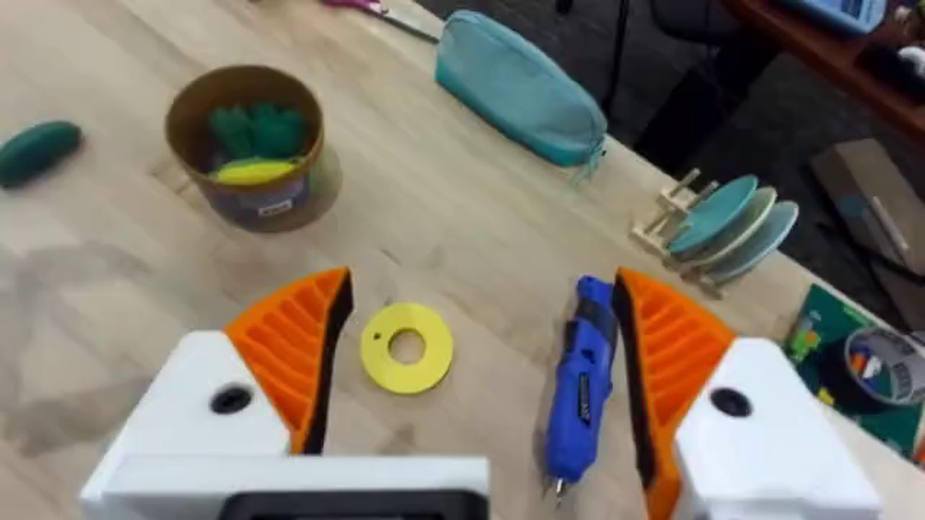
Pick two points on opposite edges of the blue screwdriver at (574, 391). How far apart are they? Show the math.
Actual size: about 5.0 cm
Opposite edges: (555, 388), (607, 396)
Size in the image = sqrt((607 - 555)^2 + (396 - 388)^2) = 53 px
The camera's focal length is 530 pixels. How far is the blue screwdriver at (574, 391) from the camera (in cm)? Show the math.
Distance from the camera = focal length * actual size / size in the image = 530 * 5.0 / 53 = 50.0 cm
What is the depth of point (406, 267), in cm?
56.1
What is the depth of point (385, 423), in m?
0.491
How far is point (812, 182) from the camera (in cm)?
177.6
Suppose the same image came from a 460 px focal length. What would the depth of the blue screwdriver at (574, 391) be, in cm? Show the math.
Distance from the camera = focal length * actual size / size in the image = 460 * 5.0 / 53 = 43.4 cm
